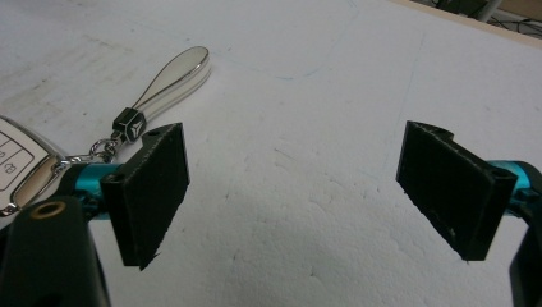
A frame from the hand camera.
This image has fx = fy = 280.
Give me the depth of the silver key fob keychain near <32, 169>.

0.133 m.

